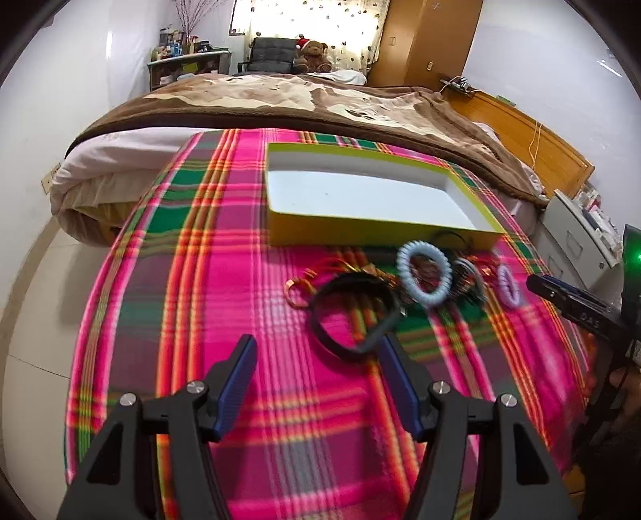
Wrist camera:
[request] From the camera's point of view, how much farther is point column 310, row 88 than point column 356, row 238? Answer in centimetres. Format: JSON
[reply] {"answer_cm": 84.4}
[request] Estimate how far from the lens point column 436, row 281 is. Answer in centimetres. Format: JSON
[reply] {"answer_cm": 19.6}
[request] When you look at this picture and think about how far things are from the camera, which would you say is nearer, point column 292, row 113 or point column 107, row 318? Format: JSON
[reply] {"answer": "point column 107, row 318"}
[request] I'd like the distance from the camera to point column 120, row 294. Answer in centimetres. Format: JSON
[reply] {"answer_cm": 14.0}
[request] What is the depth value of point column 194, row 99? Answer in centimetres. Format: JSON
[reply] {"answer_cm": 57.8}
[request] how far point column 436, row 281 from point column 356, row 238
Answer in centimetres. Format: JSON
[reply] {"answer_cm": 8.0}
